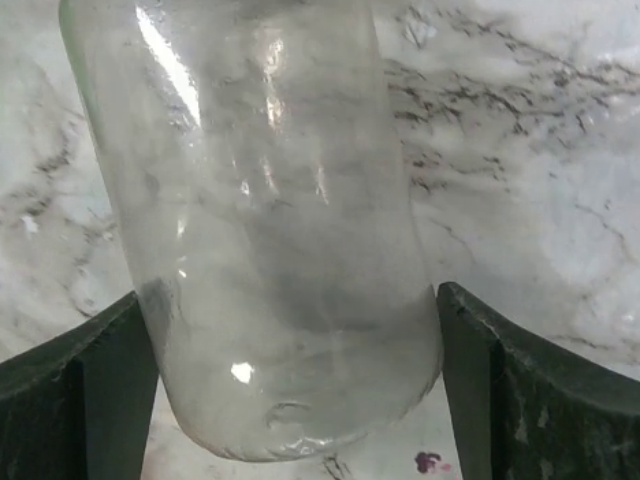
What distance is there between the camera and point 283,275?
0.12 m

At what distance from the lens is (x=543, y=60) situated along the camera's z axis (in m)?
0.14

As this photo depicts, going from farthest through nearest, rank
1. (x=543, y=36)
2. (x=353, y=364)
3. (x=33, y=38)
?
(x=33, y=38)
(x=543, y=36)
(x=353, y=364)

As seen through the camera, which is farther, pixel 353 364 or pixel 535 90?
pixel 535 90

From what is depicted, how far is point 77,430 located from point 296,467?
12.2 centimetres

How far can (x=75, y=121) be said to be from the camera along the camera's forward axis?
0.19 meters

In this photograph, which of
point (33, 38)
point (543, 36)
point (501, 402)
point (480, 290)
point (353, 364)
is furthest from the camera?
point (33, 38)

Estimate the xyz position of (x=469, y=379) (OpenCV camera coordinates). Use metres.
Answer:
(0.034, 0.032, 0.122)

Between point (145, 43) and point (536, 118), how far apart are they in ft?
0.34

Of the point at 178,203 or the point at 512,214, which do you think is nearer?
the point at 178,203

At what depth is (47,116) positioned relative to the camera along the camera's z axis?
0.635 feet

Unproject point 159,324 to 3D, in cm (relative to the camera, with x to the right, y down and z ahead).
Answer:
(-3.6, 1.9, 12.2)

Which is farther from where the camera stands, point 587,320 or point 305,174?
point 587,320

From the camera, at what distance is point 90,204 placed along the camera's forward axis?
197 millimetres

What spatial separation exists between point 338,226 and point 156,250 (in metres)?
0.04

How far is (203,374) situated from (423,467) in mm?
103

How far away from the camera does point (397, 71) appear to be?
0.16 metres

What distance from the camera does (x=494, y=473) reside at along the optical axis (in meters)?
0.10

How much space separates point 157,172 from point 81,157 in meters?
0.10

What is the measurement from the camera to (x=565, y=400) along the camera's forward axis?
0.07m

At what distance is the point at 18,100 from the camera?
7.68 inches

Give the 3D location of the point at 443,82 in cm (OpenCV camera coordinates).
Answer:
(3.6, -4.5, 15.3)

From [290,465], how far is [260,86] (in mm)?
147
